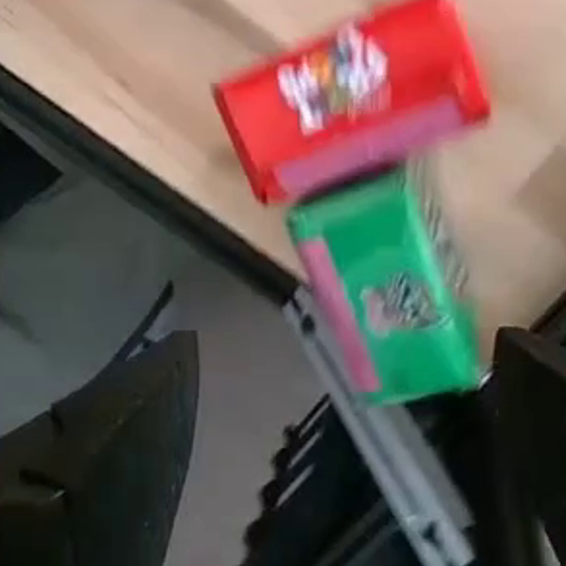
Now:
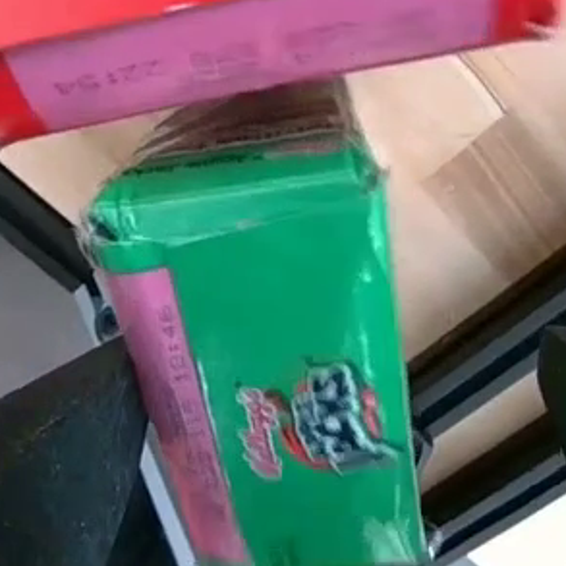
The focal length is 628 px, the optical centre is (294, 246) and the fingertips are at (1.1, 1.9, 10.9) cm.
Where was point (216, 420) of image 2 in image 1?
[353, 309]
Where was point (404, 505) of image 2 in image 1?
[461, 345]
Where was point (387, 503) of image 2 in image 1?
[449, 345]
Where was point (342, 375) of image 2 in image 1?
[407, 275]
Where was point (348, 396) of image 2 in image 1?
[414, 285]
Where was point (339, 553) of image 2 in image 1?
[429, 379]
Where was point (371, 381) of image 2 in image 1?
[424, 279]
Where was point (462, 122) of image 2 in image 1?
[525, 160]
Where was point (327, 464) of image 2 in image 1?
[410, 325]
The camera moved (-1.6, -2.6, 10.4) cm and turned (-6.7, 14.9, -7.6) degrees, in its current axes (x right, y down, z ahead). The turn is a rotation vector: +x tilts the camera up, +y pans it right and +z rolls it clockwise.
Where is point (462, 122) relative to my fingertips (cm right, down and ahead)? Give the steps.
Match in image 1: (525, 160)
Lens distortion: small
Corrected for the turn = (525, 160) rotated by (6.7, -14.9, 7.6) degrees = (369, 111)
Disparity in x = 369 - 462 = -93 px
Pixels from centre = 369 - 294 = 75 px
Depth = (focal length * move right - pixels from centre * move ahead) / disparity = (628 * (-1.6) - 75 * 10.4) / (-93) = (-1004.8 - 780) / (-93) = -1784.8 / (-93) = 19.2 cm
Right of the camera = (x - centre x) * depth / focal length = (462 - 294) * 19.2 / 628 = 5.1 cm
Down from the camera = (y - centre y) * depth / focal length = (122 - 246) * 19.2 / 628 = -3.8 cm
Offset = (right, down, depth) - fingertips = (5.1, -3.8, 19.2) - (1.1, 1.9, 10.9) = (4.0, -5.7, 8.3) cm
Would the fingertips close on that exact spot? no
